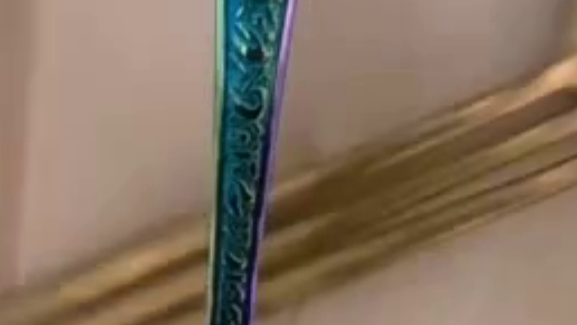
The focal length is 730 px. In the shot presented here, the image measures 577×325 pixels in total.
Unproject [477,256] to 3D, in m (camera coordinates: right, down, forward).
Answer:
(0.032, 0.017, 0.133)

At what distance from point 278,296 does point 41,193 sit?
5.0 cm

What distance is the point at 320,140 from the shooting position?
0.132m

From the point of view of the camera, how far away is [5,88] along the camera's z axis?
133 millimetres

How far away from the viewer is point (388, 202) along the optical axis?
0.422ft

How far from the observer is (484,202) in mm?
128

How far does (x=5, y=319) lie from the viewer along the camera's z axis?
0.138 m

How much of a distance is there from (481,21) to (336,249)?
0.044m

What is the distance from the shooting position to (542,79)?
0.412 feet

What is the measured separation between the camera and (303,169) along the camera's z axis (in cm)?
13.2

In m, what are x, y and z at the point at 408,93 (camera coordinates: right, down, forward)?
(0.019, -0.011, 0.130)

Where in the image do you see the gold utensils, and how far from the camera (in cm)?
[347, 225], 13.0 cm

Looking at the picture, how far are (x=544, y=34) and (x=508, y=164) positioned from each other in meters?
0.021

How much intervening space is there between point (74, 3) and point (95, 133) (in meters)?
0.023

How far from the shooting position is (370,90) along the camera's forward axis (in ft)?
0.426
